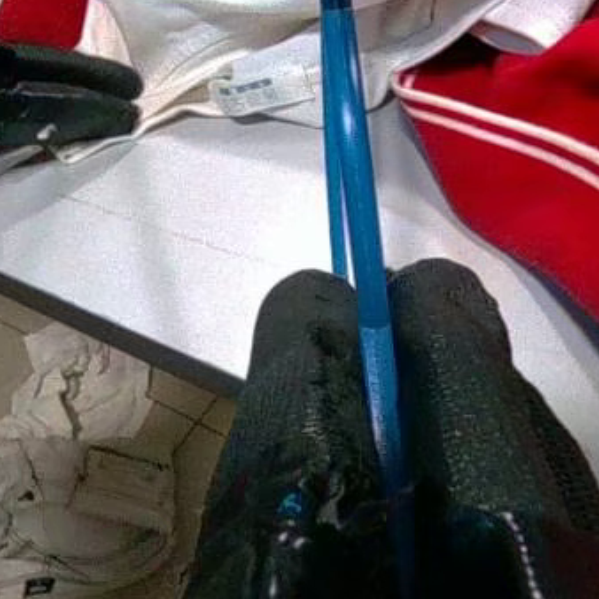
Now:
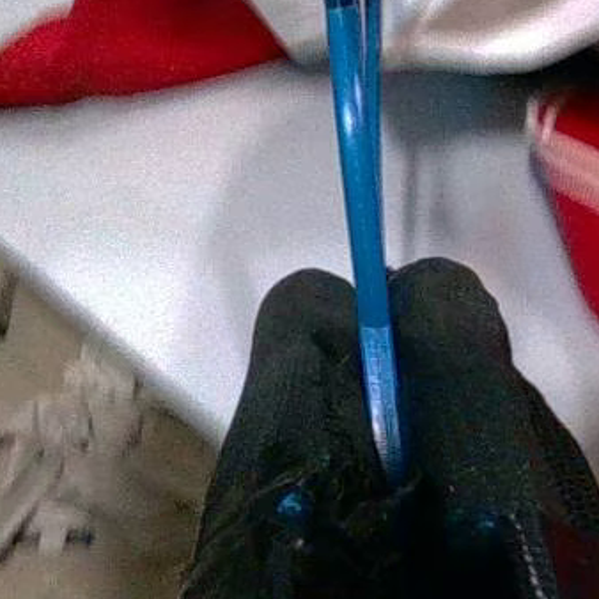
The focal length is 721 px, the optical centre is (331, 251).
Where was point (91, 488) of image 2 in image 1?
[44, 534]
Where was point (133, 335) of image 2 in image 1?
[90, 304]
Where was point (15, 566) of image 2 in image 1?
out of view
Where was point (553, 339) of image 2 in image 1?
[434, 242]
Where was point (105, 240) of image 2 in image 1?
[48, 235]
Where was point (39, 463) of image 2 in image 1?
out of view
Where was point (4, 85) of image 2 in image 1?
out of view
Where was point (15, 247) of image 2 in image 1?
out of view
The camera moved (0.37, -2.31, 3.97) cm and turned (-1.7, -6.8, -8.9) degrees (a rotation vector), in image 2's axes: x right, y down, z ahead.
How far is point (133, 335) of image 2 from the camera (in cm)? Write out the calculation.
Match in image 1: (90, 304)
Lens distortion: small
With the camera's turn undone = (90, 304) rotated by (1.7, 6.8, 8.9) degrees = (178, 251)
Disparity in y = 251 - 335 = -84 px
Pixels from centre = 251 - 251 = 0 px
Depth = (focal length · move down - pixels from centre · move ahead) / disparity = (721 · (-2.31) - 0 · 3.97) / (-84) = (-1665.51 - 0) / (-84) = -1665.51 / (-84) = 19.8 cm
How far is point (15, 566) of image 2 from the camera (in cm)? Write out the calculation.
Match in image 1: out of view, so can't triangulate
Depth by eye ≈ 91.5 cm
